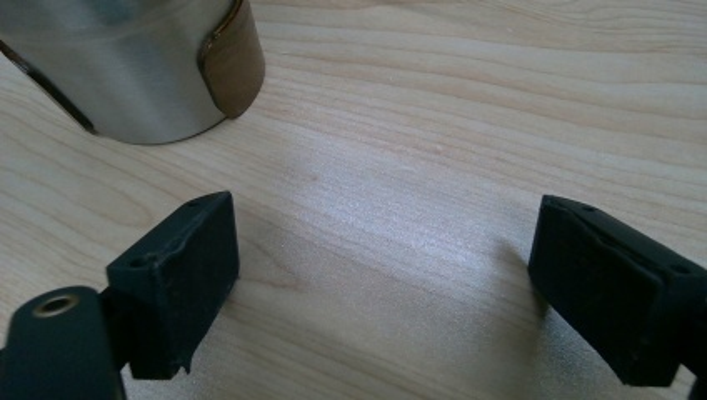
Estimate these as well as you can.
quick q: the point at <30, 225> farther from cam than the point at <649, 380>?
yes
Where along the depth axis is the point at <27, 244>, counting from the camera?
0.105 metres
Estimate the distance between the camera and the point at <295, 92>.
0.131 metres
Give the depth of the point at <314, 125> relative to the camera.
0.124 metres
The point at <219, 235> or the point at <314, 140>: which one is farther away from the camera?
the point at <314, 140>
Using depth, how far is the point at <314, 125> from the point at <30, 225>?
0.091 metres
